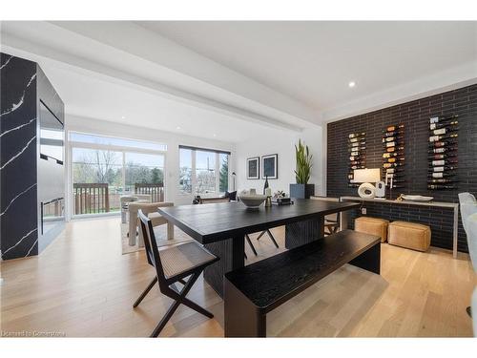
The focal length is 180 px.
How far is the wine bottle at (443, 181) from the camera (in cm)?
269.0
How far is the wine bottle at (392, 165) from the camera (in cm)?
320.8
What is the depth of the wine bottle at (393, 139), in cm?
318.2
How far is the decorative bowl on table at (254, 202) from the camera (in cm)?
177.2
